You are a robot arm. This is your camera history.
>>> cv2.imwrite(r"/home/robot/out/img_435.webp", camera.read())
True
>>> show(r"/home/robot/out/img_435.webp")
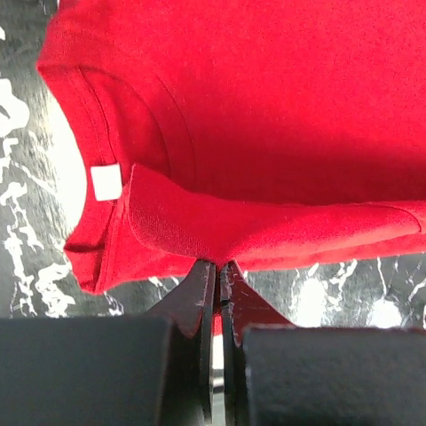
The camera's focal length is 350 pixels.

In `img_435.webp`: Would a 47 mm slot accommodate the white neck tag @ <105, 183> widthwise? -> yes
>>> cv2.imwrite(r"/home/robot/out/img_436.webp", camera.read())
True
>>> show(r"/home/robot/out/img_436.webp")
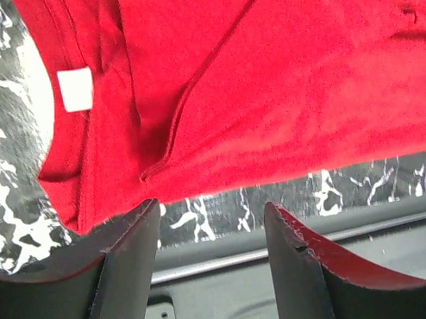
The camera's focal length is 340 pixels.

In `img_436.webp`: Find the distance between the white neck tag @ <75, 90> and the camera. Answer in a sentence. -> Looking through the camera, the white neck tag @ <75, 90> is about 218 mm away.
